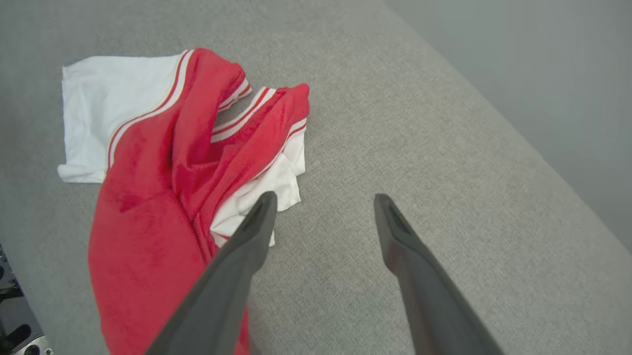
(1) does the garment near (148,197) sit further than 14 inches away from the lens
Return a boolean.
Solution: False
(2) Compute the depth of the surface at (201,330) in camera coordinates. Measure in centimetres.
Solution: Approx. 5.5 centimetres
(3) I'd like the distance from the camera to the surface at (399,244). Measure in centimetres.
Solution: Approx. 7.9 centimetres
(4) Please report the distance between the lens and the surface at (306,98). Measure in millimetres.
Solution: Approx. 204 millimetres
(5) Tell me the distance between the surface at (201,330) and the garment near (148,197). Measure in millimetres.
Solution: Approx. 139 millimetres
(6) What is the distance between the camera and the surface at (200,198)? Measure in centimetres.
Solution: Approx. 16.7 centimetres
